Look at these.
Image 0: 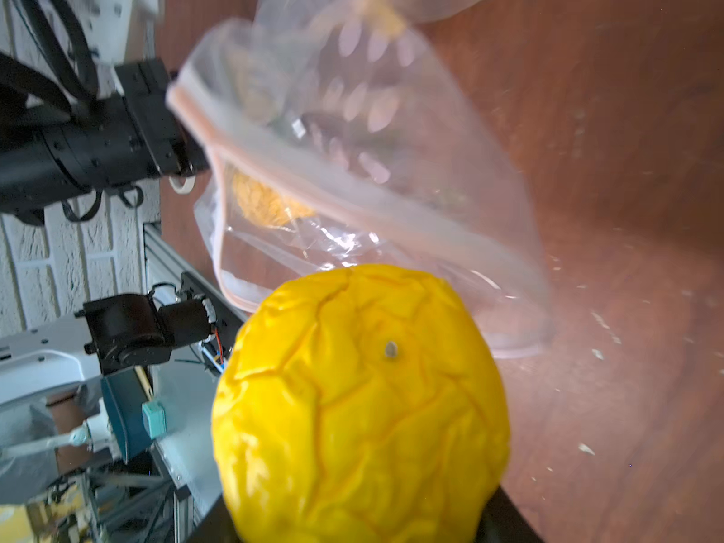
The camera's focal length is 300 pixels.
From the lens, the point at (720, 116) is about 0.128 metres away.
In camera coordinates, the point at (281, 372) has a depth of 0.062 metres.
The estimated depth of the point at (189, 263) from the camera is 0.497 metres.
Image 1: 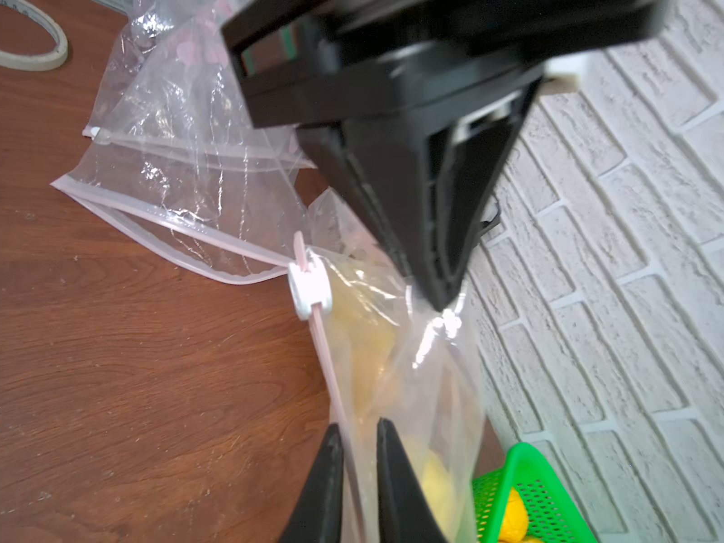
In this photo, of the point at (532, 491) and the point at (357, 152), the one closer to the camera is the point at (357, 152).
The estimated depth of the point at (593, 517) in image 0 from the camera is 0.184 metres.
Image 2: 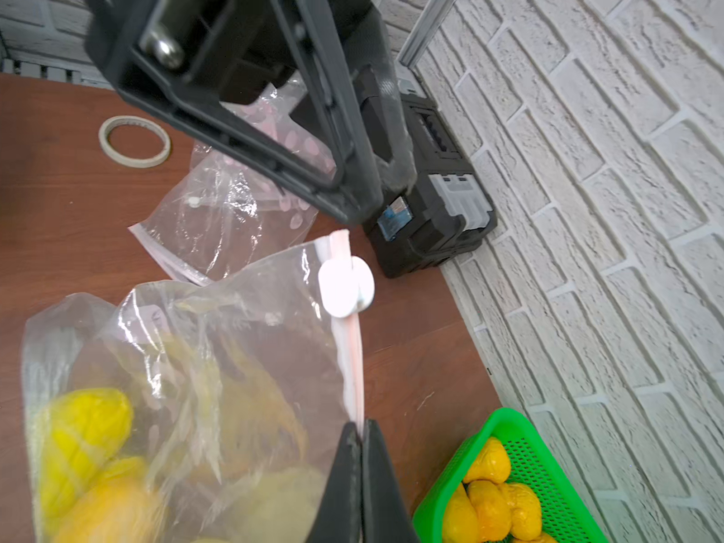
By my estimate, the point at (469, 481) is 0.470 metres from the camera.
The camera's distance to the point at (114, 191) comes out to 0.428 metres.
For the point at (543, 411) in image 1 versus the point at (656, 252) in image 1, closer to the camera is the point at (656, 252) in image 1.
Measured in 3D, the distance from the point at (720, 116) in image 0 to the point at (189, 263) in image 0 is 0.572 metres.
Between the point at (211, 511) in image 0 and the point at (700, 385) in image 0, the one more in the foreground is the point at (211, 511) in image 0.
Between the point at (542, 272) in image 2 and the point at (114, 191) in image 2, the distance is 0.711 metres.
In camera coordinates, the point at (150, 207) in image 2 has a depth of 0.445 metres.
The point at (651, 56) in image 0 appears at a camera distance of 0.137 metres.
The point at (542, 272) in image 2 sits 0.570 metres from the camera.
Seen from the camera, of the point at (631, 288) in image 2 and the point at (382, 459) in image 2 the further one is the point at (631, 288) in image 2.
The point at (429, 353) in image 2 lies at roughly 0.577 metres from the camera.
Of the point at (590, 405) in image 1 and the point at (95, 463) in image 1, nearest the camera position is the point at (95, 463) in image 1.
